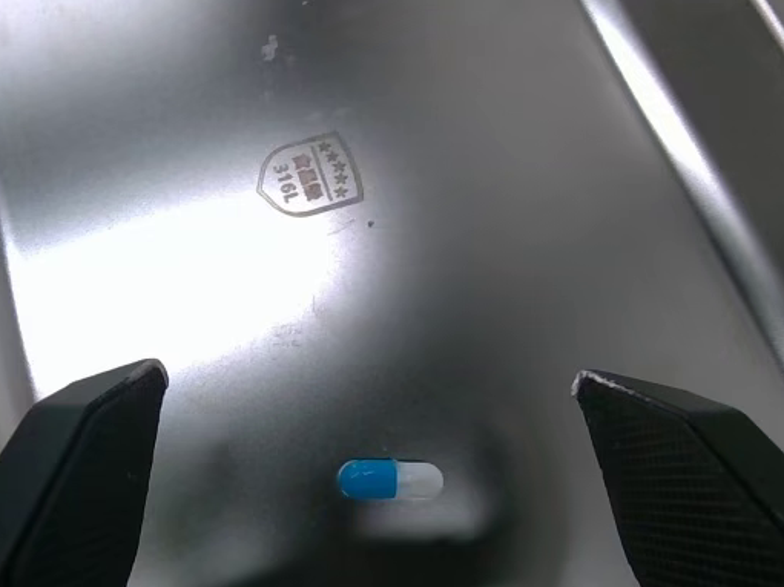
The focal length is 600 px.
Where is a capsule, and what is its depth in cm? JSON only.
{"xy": [368, 478], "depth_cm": 11.5}
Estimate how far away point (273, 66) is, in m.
0.146
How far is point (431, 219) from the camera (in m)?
0.136
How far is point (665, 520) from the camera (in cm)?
7.7
